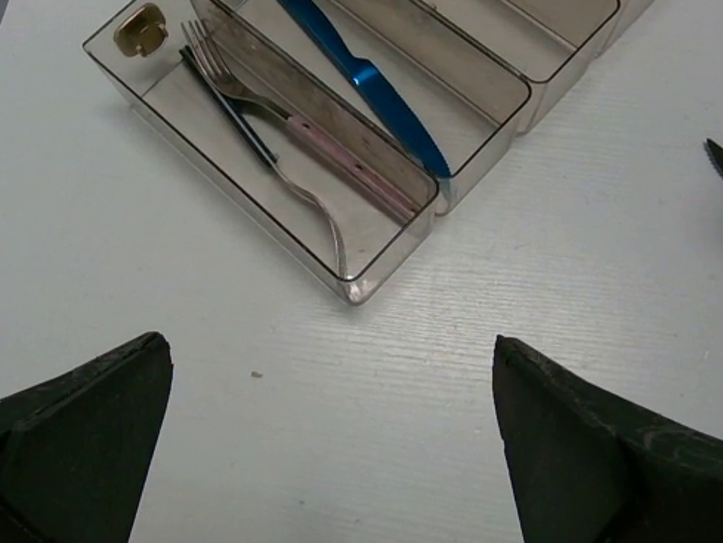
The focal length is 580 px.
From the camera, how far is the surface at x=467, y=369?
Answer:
Close to 34.8 cm.
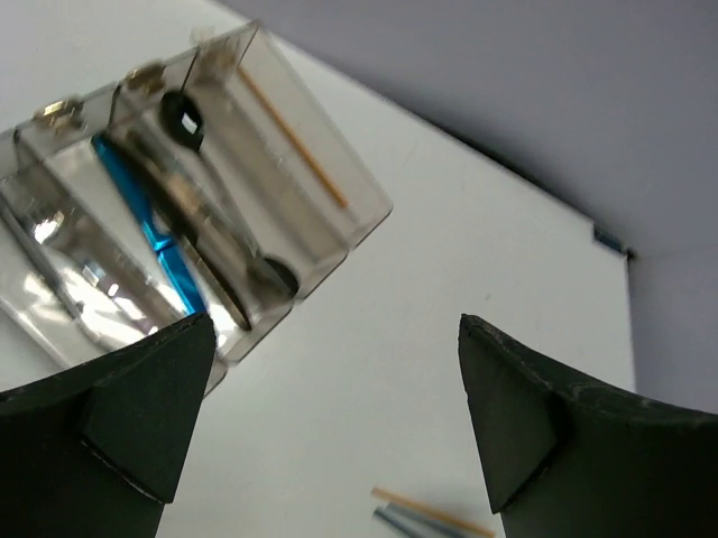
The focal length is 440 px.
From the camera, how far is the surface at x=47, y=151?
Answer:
Close to 34.9 cm.
